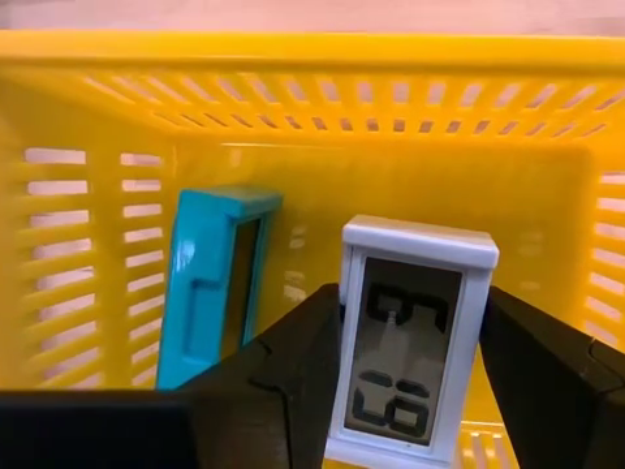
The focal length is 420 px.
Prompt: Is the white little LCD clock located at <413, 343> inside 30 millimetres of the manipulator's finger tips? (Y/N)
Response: Y.

